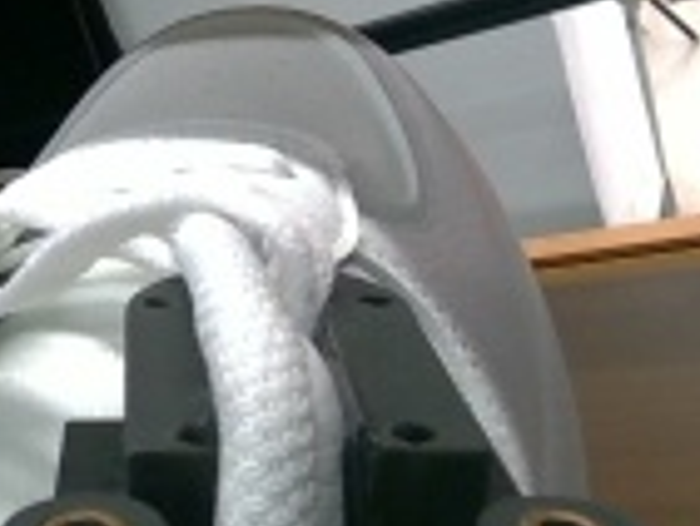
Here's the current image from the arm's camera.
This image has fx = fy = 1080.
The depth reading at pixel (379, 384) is 0.09 metres.
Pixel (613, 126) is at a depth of 2.03 metres.
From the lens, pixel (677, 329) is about 0.33 metres away.
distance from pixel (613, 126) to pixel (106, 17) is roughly 0.92 metres
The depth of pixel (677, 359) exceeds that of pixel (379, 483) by 0.24 metres.
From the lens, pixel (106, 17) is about 1.90 metres away.
